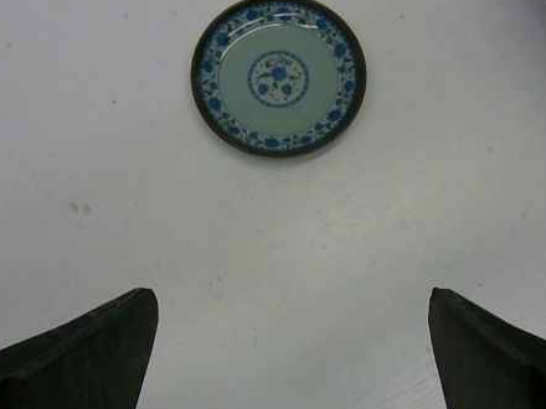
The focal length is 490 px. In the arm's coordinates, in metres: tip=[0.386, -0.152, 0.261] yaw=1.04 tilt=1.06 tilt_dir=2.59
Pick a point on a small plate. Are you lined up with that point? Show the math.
Small plate: pixel (278, 76)
Going straight down, the gripper lands at: (294, 318)
Error right in the picture ≈ -0.015 m
Error up in the picture ≈ 0.211 m
Picture right, in the arm's axes = (cos(yaw), sin(yaw)) = (cos(1.04), sin(1.04)) = (0.506, 0.862)
Picture up, in the arm's axes = (-sin(yaw), cos(yaw)) = (-0.862, 0.506)
Move = error right × picture right + error up × picture up = -0.015 × (0.506, 0.862) + 0.211 × (-0.862, 0.506) = (-0.189, 0.094) m
New position = tip + move = (0.386, -0.152) + (-0.189, 0.094) = (0.197, -0.058) m
Distance to move = √((-0.189)² + 0.094²) = 0.211 m
Lined up (within 0.02 m)? 0.211 ≥ 0.02, so no
